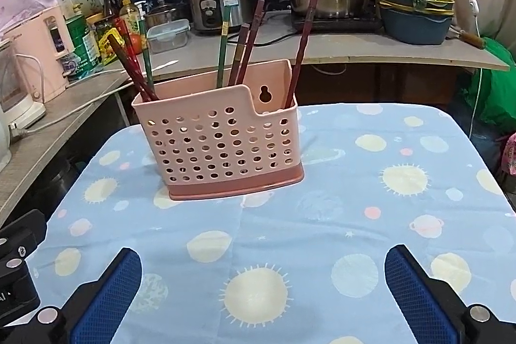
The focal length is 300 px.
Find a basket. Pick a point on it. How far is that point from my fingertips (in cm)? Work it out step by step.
Where the fingertips would meet: pixel (265, 250), depth ≈ 12.9 cm
Basket: pixel (216, 142), depth ≈ 34.1 cm
Ahead = object depth - fingertip depth = 34.1 - 12.9 = 21.2 cm
Right of the fingertips ≈ -5.4 cm
Down from the fingertips ≈ -6.5 cm
Total distance = √(ahead² + right² + down²) = √(21.2² + (-5.4)² + (-6.5)²) = 22.8 cm
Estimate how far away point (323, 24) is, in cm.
80.8
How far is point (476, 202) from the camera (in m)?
0.308
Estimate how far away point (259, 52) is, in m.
0.736
